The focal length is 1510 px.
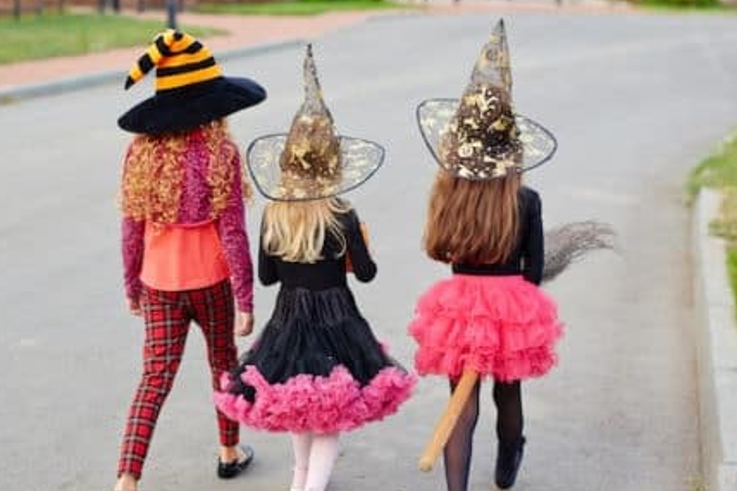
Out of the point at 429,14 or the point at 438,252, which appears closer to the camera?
the point at 438,252

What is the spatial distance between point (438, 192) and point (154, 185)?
0.91 metres

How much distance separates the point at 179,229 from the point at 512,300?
43.3 inches

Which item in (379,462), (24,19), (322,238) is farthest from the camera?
(24,19)

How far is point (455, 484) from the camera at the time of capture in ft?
15.6

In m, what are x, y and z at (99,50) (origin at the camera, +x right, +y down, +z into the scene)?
(-4.02, -2.90, 22.50)

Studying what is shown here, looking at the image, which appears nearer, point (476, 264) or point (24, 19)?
point (476, 264)

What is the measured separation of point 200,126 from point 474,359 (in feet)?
3.79

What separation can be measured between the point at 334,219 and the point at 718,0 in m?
43.9

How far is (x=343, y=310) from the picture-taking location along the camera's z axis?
475 cm

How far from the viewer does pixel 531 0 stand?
45414 millimetres

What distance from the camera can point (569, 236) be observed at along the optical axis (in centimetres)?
547

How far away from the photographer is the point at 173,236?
4.94 m

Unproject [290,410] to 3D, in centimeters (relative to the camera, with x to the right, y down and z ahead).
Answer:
(-24, 51, 466)

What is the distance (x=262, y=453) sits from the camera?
18.6 feet

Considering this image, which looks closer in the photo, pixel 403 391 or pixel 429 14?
pixel 403 391

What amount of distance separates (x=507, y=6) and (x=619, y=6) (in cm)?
396

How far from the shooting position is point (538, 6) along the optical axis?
41.4m

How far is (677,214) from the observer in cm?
1087

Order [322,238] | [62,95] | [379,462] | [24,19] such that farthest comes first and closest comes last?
[24,19] → [62,95] → [379,462] → [322,238]

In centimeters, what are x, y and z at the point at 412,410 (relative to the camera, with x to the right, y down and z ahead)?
(18, 68, 623)

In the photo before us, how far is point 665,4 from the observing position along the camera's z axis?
1726 inches

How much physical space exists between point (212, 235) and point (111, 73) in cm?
1430
